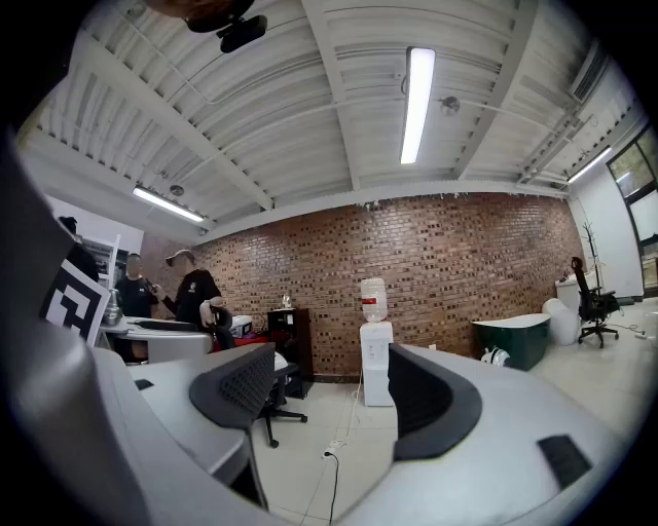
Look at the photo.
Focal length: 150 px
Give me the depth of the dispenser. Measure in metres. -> 1.30 metres
